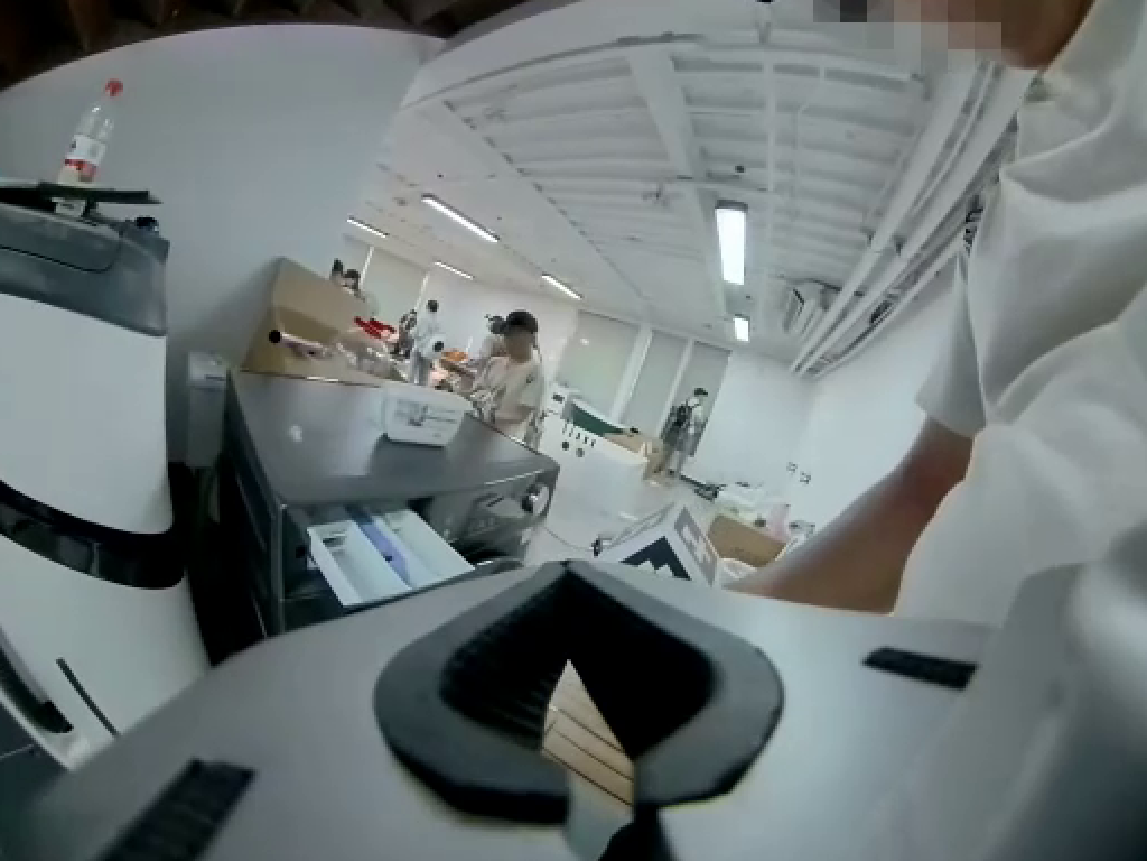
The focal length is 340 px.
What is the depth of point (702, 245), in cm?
259.1
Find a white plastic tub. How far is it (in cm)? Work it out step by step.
Position in the image: (426, 418)
Edge pixels: (385, 410), (460, 420)
Size in the image = sqrt((460 - 385)^2 + (420 - 410)^2) = 76 px
Physical size: about 13.9 cm
Distance from the camera = focal length * physical size / size in the image = 340 * 13.9 / 76 = 62.2 cm
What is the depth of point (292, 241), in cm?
120.0
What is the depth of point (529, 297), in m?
4.899
